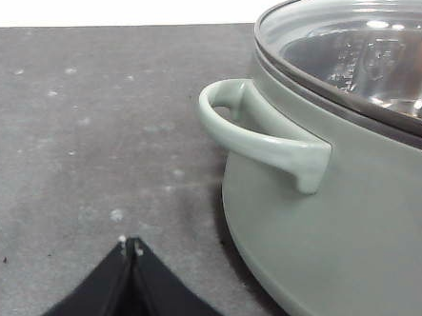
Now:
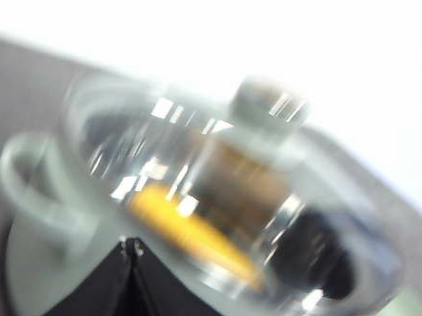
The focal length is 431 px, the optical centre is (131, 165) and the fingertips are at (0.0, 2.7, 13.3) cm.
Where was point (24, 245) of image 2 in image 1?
[243, 185]
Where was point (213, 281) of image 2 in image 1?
out of view
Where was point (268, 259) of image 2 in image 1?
out of view
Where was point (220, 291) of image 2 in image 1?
out of view
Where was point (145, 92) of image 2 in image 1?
[352, 2]
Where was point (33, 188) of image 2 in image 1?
[241, 126]
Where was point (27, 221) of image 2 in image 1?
[241, 157]
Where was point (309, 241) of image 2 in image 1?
out of view
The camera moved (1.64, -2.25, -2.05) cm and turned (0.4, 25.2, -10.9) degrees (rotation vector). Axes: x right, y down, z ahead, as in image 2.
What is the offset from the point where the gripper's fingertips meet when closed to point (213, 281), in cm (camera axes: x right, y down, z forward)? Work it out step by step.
Match in image 1: out of view, so can't triangulate
Depth by eye ≈ 20.4 cm
Right of the camera = (x - centre x) * depth / focal length = (213 - 131) * 20.4 / 431 = 3.9 cm
Down from the camera = (y - centre y) * depth / focal length = (281 - 165) * 20.4 / 431 = 5.5 cm
Offset = (right, down, depth) - fingertips = (3.9, 5.5, 20.4) - (0.0, 2.7, 13.3) = (3.9, 2.8, 7.1) cm
Would the fingertips close on that exact spot? no
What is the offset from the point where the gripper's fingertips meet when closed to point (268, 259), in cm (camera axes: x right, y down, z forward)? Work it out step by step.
Match in image 1: out of view, so can't triangulate
Depth by eye ≈ 36.8 cm
Right of the camera = (x - centre x) * depth / focal length = (268 - 131) * 36.8 / 431 = 11.7 cm
Down from the camera = (y - centre y) * depth / focal length = (259 - 165) * 36.8 / 431 = 8.0 cm
Offset = (right, down, depth) - fingertips = (11.7, 8.0, 36.8) - (0.0, 2.7, 13.3) = (11.7, 5.3, 23.5) cm
Would the fingertips close on that exact spot? no
